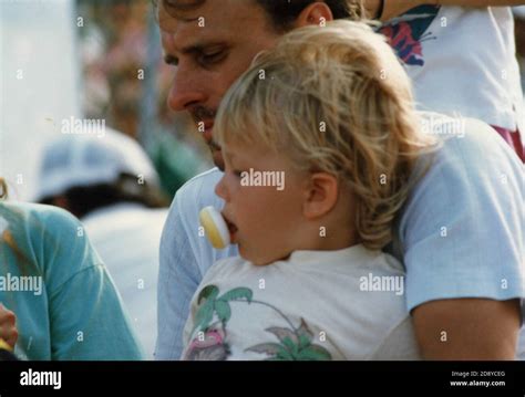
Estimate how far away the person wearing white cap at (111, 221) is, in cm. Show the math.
Edges: (40, 157), (155, 327)
Actual size ≈ 27.9 cm
Size in pixels = √((155 − 40)² + (327 − 157)²) = 205 px
Focal length ≈ 2070 px
Depth = focal length × actual size / size in pixels = 2070 × 27.9 / 205 = 281.7 cm
